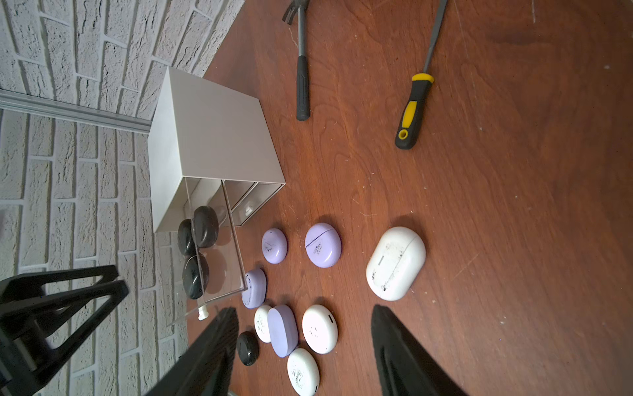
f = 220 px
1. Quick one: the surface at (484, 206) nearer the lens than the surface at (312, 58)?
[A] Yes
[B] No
A
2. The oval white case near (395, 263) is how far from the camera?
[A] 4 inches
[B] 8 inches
B
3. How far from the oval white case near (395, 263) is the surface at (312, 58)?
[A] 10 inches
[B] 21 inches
A
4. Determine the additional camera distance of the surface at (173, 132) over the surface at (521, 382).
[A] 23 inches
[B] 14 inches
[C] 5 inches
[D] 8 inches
C
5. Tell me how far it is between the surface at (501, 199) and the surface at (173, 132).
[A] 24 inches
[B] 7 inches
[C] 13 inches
C
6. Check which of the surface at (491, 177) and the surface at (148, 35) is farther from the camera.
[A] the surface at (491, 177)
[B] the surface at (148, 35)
B
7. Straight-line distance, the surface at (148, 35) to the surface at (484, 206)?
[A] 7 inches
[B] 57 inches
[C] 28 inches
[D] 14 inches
C
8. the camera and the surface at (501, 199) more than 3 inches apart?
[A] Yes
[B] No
A
